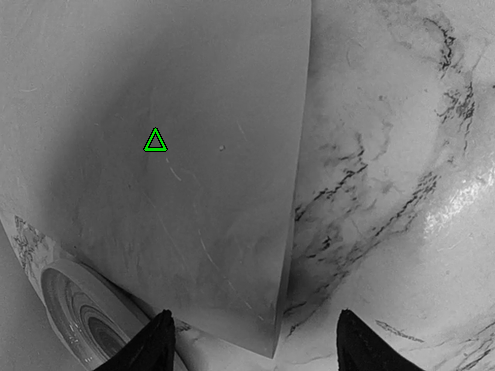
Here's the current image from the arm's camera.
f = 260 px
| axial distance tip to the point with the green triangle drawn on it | 5.3 cm |
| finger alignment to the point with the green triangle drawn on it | Left by 4.7 cm, up by 6.1 cm |
